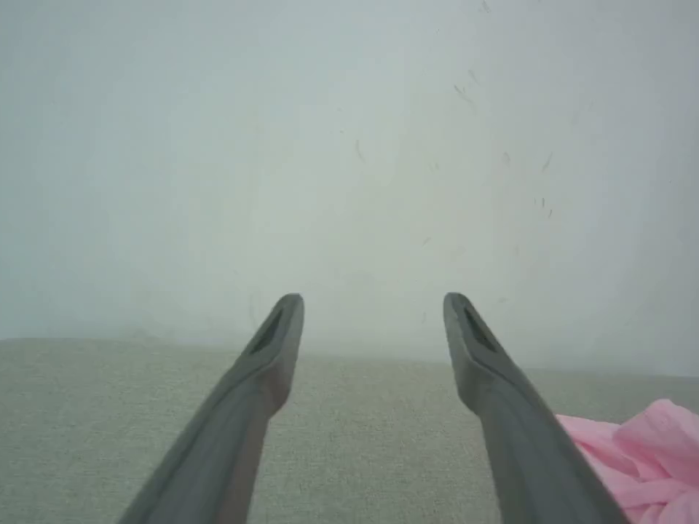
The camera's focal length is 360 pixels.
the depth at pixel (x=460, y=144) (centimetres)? About 45.9 centimetres
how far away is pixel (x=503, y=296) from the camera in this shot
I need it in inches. About 22.1 inches
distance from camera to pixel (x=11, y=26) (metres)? About 0.379 metres
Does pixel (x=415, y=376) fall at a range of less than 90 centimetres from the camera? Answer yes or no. Yes
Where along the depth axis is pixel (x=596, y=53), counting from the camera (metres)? About 0.421 metres
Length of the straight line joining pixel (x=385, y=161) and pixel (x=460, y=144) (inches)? About 4.0 inches
